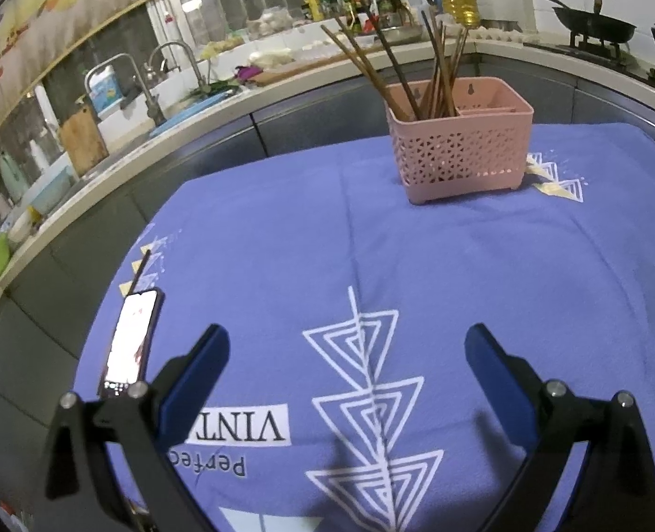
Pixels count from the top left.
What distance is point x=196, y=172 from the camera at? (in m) approximately 0.66 m
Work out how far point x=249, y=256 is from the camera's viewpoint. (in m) approximately 0.33 m
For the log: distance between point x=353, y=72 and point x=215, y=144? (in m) approximately 0.39 m
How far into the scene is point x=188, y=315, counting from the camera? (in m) approximately 0.30 m
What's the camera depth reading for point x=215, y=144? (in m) approximately 0.63 m
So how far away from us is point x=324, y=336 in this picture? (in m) approximately 0.24 m
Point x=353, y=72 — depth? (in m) approximately 0.62 m
